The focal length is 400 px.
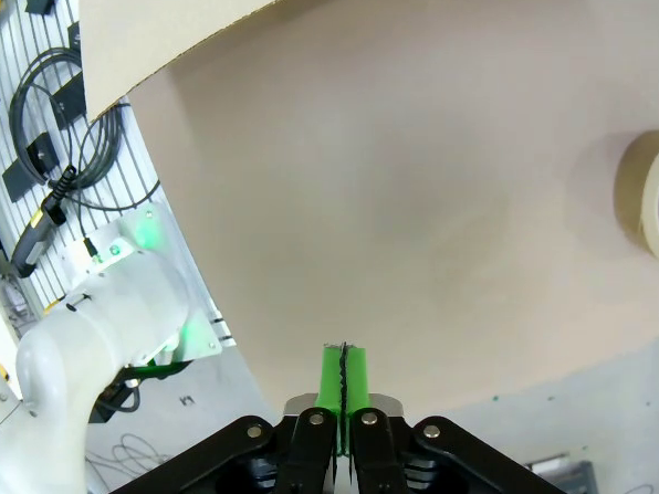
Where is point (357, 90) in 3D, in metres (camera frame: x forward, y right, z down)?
(0.311, 0.024, -0.127)

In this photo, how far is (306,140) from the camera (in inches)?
13.16

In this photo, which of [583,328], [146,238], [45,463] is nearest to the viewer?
[45,463]

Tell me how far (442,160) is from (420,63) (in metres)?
0.08

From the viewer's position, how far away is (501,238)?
32.2 centimetres

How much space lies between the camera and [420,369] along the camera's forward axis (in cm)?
38.0

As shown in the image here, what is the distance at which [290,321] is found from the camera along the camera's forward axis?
15.57 inches

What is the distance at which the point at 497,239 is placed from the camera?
323 millimetres

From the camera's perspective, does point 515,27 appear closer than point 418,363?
Yes

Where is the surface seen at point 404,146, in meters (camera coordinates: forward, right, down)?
(0.317, 0.061, -0.082)

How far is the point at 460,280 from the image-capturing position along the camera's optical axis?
0.34 m

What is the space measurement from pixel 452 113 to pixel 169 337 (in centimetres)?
39.8

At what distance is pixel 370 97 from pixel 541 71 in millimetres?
142

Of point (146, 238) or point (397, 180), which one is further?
point (146, 238)

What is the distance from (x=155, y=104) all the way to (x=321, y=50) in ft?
0.56

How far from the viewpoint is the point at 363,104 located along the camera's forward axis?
12.36 inches

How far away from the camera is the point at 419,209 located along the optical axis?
33.1 centimetres

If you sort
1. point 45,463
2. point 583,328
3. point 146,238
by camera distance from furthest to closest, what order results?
1. point 146,238
2. point 583,328
3. point 45,463

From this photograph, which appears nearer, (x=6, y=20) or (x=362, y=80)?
(x=362, y=80)

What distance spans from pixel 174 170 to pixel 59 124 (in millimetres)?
244

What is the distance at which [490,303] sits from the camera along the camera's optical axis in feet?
1.12

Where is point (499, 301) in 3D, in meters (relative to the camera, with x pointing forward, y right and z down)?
(0.339, 0.153, 0.047)

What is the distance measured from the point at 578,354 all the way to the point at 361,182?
0.884 ft
